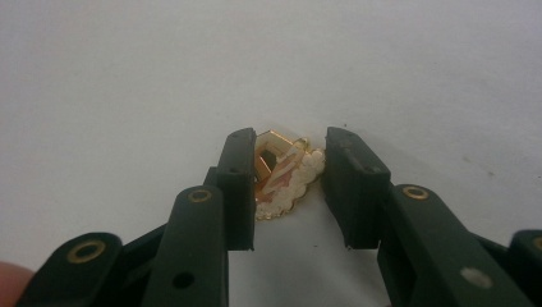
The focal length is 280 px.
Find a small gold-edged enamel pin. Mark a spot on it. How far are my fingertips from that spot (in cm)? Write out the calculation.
Where the fingertips would meet: pixel (292, 169), depth ≈ 11.2 cm
Small gold-edged enamel pin: pixel (288, 164), depth ≈ 9.6 cm
Forward = object depth - fingertip depth = 9.6 - 11.2 = -1.6 cm
Right of the fingertips ≈ -0.3 cm
Down from the fingertips ≈ -0.3 cm
Total distance = sqrt(forward^2 + right^2 + down^2) = sqrt((-1.6)^2 + (-0.3)^2 + (-0.3)^2) = 1.7 cm
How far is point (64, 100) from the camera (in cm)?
15.2
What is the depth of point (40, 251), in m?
0.126
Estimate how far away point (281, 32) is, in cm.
13.9
